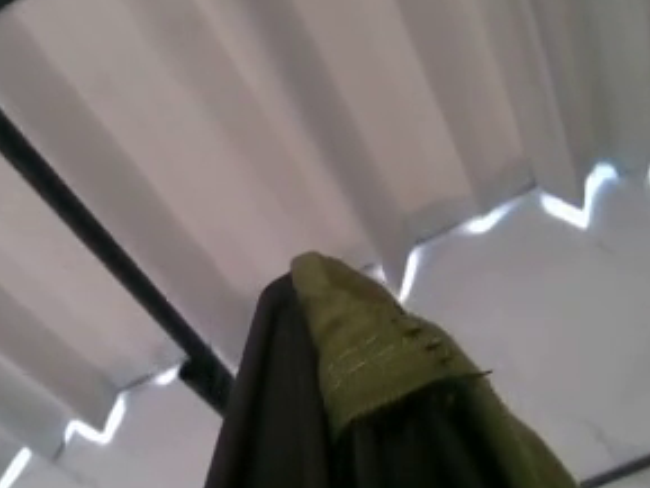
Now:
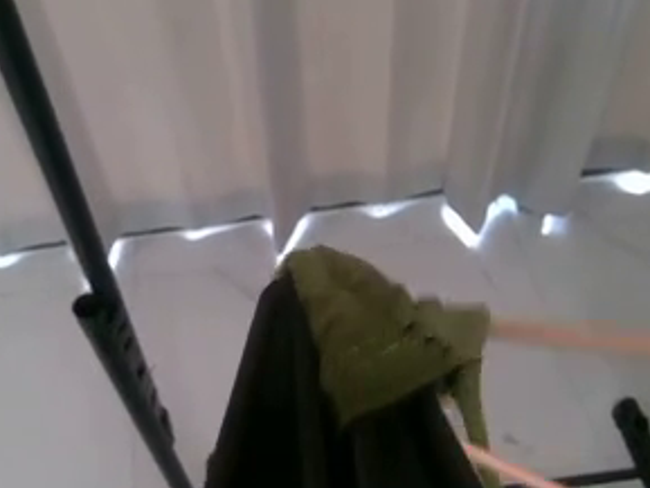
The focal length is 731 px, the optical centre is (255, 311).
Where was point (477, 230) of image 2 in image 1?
[582, 207]
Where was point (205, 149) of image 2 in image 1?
[299, 223]
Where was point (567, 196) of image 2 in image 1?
out of view
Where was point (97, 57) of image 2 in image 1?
[182, 181]
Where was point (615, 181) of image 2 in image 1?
out of view
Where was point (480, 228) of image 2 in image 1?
[584, 204]
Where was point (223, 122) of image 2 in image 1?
[305, 195]
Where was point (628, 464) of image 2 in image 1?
out of view
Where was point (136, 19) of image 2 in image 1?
[201, 139]
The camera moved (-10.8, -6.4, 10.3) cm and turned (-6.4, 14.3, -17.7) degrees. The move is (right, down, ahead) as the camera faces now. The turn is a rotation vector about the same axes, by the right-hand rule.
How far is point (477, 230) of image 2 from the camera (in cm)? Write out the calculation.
Match in image 1: (582, 207)
Lens distortion: small
With the camera's turn undone = (582, 207) rotated by (6.4, -14.3, 17.7) degrees = (413, 206)
Shift in x = 413 − 477 = -64 px
Pixels from centre = 413 − 255 = 158 px
Depth = (focal length × move right − pixels from centre × move ahead) / shift = (731 × (-10.8) − 158 × 10.3) / (-64) = (-7894.8 − 1627.4) / (-64) = -9522.2 / (-64) = 148.8 cm
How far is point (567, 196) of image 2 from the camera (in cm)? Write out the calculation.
Match in image 1: out of view, so can't triangulate
Depth ≈ 146.0 cm
